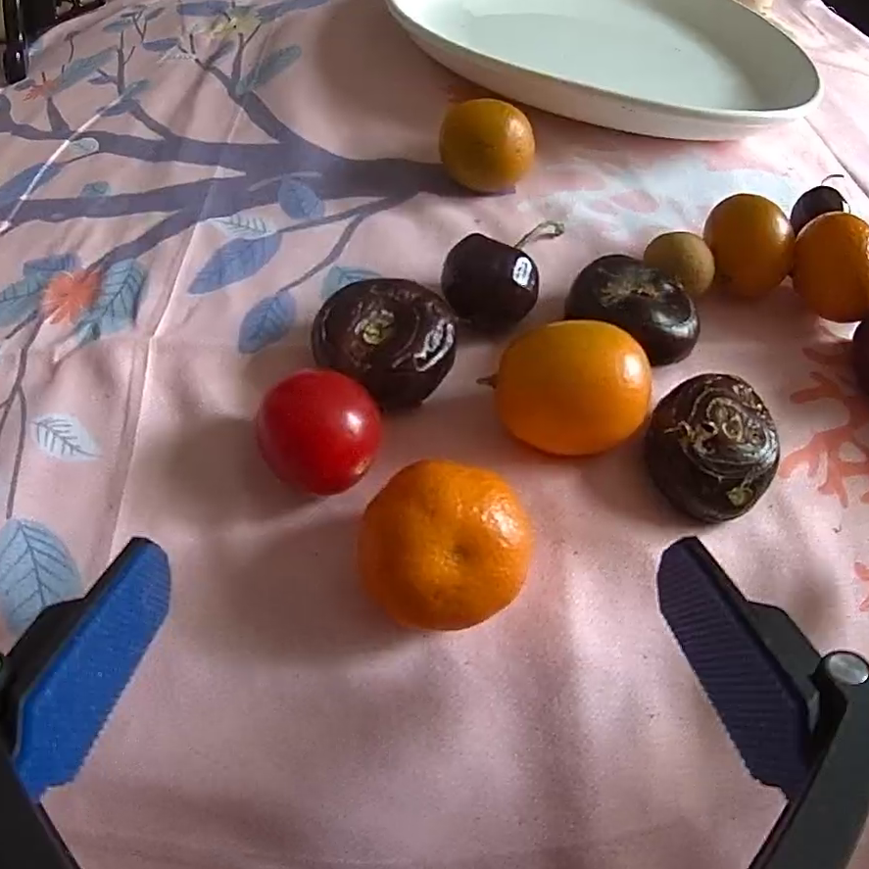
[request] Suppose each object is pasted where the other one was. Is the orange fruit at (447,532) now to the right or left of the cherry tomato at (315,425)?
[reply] left
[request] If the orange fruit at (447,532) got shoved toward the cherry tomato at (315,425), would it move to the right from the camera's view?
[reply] no
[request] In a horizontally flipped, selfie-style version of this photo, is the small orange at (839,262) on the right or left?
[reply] left
